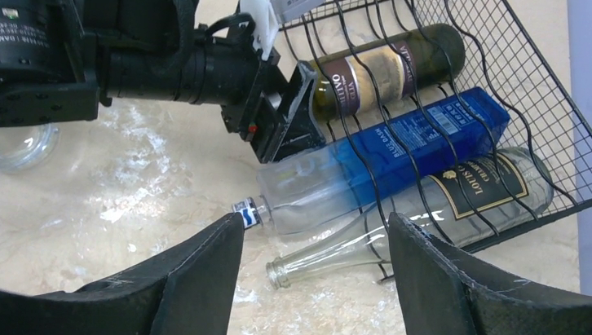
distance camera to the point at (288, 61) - 49cm
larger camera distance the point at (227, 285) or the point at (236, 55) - the point at (236, 55)
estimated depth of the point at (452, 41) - 40cm
